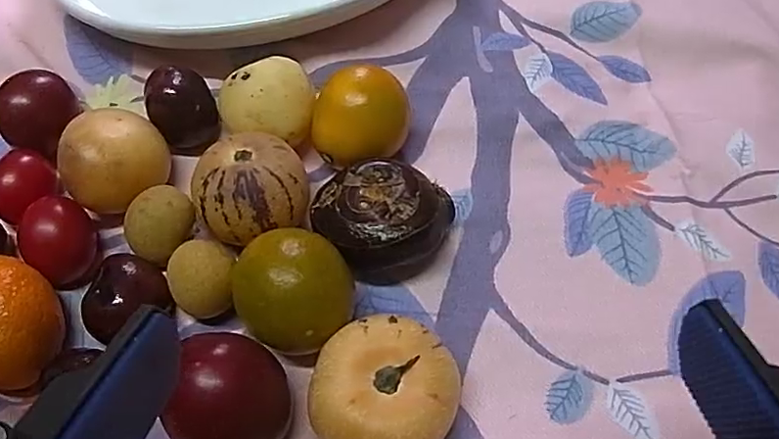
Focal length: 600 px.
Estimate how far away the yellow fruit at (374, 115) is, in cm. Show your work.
True span ≈ 3.6 cm
Opposite edges: (313, 115), (409, 115)
Span in pixels = 409 - 313 = 96 px
Depth = focal length × true span / span in pixels = 600 × 3.6 / 96 = 22.5 cm
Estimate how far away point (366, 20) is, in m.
0.29
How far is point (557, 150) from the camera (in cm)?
24.7
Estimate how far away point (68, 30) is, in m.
0.28
